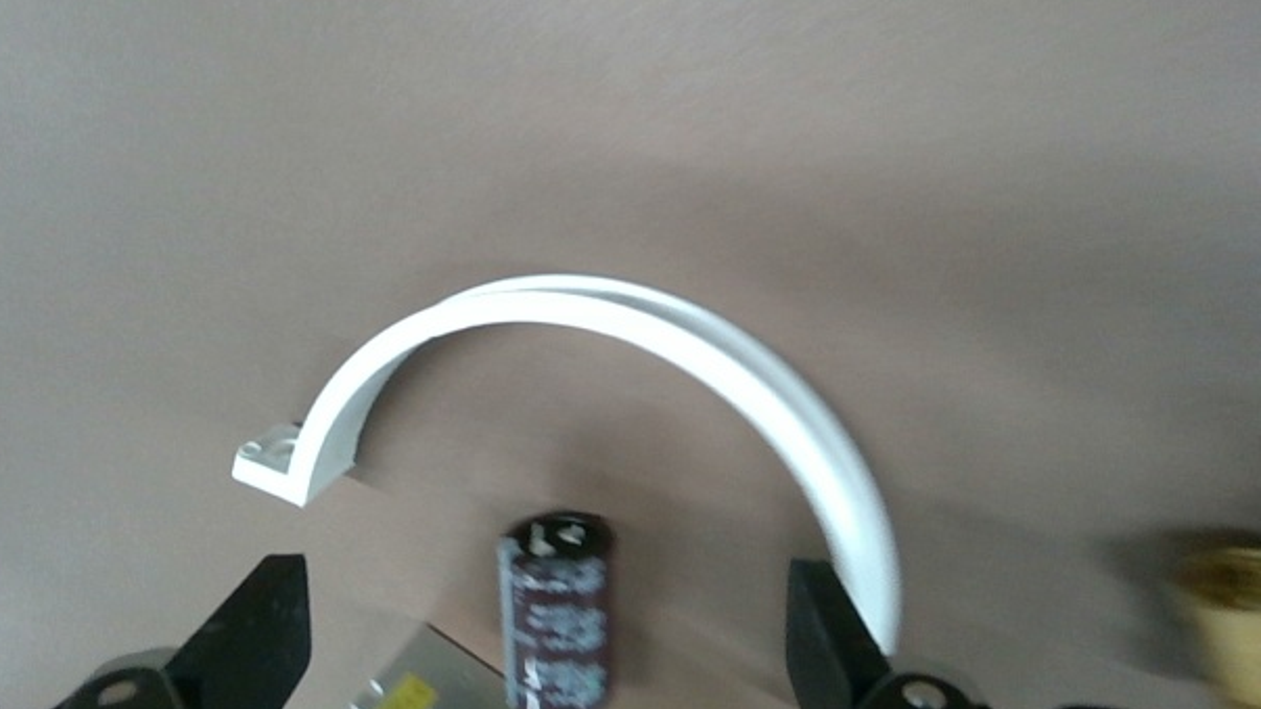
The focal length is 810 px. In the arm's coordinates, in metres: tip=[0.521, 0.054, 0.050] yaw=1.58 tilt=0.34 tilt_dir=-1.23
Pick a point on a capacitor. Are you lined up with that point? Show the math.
Capacitor: pixel (561, 611)
Where the gripper would land: (627, 486)
Error right in the image: about -0.010 m
Error up in the image: about -0.025 m
Image right, in the arm's axes = (cos(yaw), sin(yaw)) = (cos(1.58), sin(1.58)) = (-0.009, 1.000)
Image up, in the arm's axes = (-sin(yaw), cos(yaw)) = (-1.000, -0.009)
Move = error right * image right + error up * image up = -0.010 * (-0.009, 1.000) + (-0.025) * (-1.000, -0.009) = (0.025, -0.010) m
Target = tip + move = (0.521, 0.054) + (0.025, -0.010) = (0.546, 0.044) m
Length of the move = sqrt(0.025^2 + (-0.010)^2) = 0.027 m
Lined up (within 0.02 m)? 0.027 >= 0.02, so no
